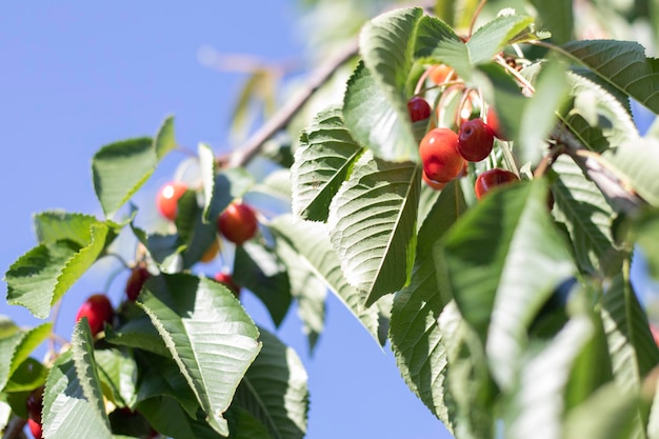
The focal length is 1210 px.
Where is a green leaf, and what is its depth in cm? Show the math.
Position in the image: (424, 313)
Edge pixels: (424, 403), (447, 184)
Size in the image = √((447 − 424)² + (403 − 184)²) = 220 px
Actual size ≈ 7.9 cm
Depth = focal length × actual size / size in the image = 1210 × 7.9 / 220 = 43.5 cm
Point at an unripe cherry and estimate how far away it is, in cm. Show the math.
Position in the image: (441, 155)
Edge pixels: (437, 128), (445, 182)
Size in the image = √((445 − 437)² + (182 − 128)²) = 55 px
Actual size ≈ 1.9 cm
Depth = focal length × actual size / size in the image = 1210 × 1.9 / 55 = 41.8 cm
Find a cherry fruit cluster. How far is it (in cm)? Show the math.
Position in the image: (457, 140)
Edge pixels: (423, 75), (483, 194)
Size in the image = √((483 − 423)² + (194 − 75)²) = 133 px
Actual size ≈ 4.7 cm
Depth = focal length × actual size / size in the image = 1210 × 4.7 / 133 = 42.8 cm
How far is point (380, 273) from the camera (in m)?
0.42
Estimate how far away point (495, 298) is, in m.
0.32
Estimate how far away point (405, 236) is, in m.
0.43
